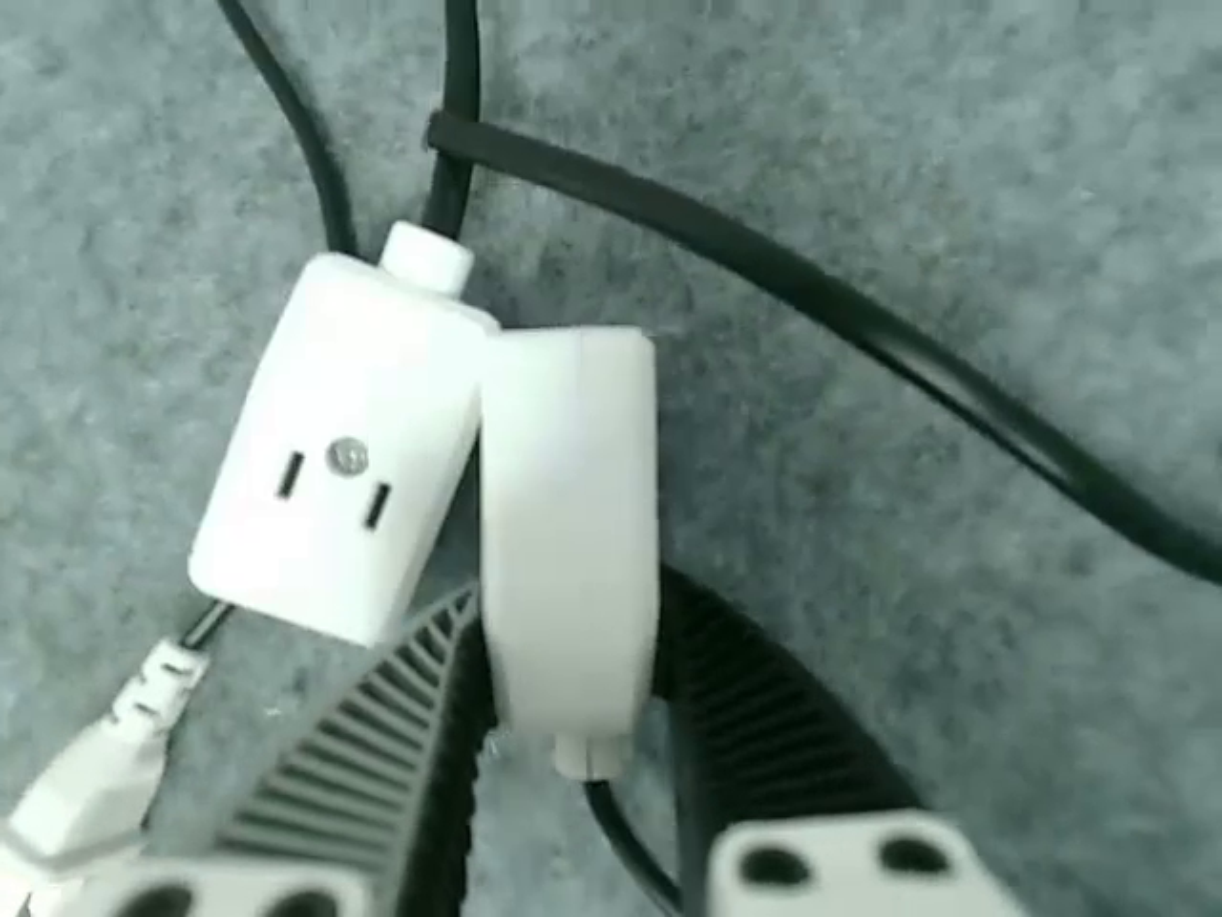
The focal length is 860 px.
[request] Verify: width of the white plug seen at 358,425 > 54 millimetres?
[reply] no
